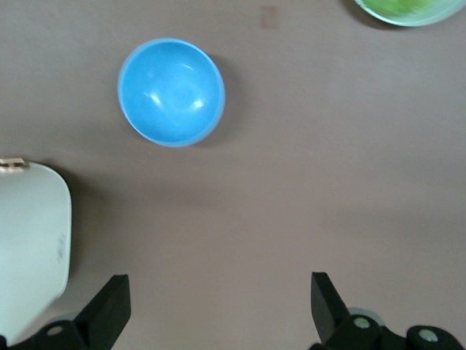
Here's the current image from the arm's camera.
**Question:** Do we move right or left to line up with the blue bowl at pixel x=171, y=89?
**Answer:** Left

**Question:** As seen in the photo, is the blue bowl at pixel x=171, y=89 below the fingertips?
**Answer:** Nope

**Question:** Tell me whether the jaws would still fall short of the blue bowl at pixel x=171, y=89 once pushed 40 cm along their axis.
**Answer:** Nope

